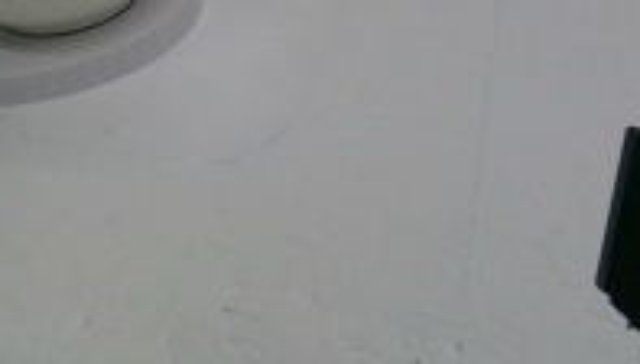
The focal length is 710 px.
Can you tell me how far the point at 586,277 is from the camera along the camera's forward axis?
0.731 feet

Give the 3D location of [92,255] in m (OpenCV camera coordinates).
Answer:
(-0.077, 0.025, 0.232)

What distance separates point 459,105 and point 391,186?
56mm

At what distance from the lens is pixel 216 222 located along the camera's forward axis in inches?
9.56

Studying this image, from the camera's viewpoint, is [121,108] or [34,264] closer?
[34,264]

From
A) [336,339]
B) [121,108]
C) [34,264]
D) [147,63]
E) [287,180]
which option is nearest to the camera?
[336,339]

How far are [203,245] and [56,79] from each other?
4.86 inches

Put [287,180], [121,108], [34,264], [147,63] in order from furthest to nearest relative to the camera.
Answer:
1. [147,63]
2. [121,108]
3. [287,180]
4. [34,264]

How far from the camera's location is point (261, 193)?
0.253 metres

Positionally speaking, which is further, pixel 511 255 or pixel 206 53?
pixel 206 53

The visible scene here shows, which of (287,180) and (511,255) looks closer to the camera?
(511,255)

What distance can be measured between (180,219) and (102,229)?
28mm

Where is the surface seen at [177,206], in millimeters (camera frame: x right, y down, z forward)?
(-51, 9, 249)

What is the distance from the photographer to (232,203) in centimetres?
25.0

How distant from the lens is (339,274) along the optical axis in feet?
0.738

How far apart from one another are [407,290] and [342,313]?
2.1cm

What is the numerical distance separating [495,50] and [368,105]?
6.7 cm

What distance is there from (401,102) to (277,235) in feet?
0.287

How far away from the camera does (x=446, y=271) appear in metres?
0.225

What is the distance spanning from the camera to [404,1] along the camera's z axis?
35.8cm

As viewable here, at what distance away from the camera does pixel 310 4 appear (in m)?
0.360

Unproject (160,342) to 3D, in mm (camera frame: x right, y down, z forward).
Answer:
(-47, 47, 205)

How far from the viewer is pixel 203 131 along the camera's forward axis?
0.282 meters
